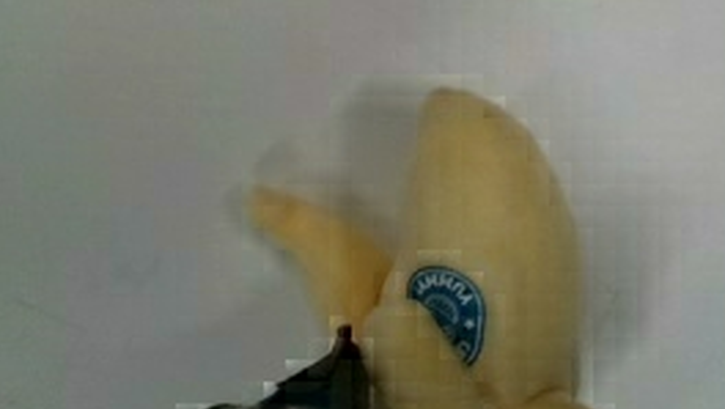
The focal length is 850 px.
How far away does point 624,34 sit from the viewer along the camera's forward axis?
0.18m

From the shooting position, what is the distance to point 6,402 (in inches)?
7.35

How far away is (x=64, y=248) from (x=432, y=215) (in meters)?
0.08

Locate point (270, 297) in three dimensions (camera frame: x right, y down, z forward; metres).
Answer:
(-0.020, 0.020, 0.182)

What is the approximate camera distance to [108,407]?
0.18m

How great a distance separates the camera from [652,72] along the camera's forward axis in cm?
17.5

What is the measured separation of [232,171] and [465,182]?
5.3 cm

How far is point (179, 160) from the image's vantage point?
0.19m

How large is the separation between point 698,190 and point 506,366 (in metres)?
0.05

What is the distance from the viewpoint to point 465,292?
0.16 meters

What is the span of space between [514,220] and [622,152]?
0.03 m

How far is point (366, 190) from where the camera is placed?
0.18 m

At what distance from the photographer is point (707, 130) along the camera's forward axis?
17.2 centimetres

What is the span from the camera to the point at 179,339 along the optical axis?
0.601 feet

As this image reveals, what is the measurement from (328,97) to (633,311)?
0.08m

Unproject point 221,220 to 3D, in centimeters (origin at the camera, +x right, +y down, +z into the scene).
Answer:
(-3.0, 0.4, 18.4)

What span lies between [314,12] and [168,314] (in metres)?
0.07

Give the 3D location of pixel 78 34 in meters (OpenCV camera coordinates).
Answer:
(-0.063, -0.038, 0.192)
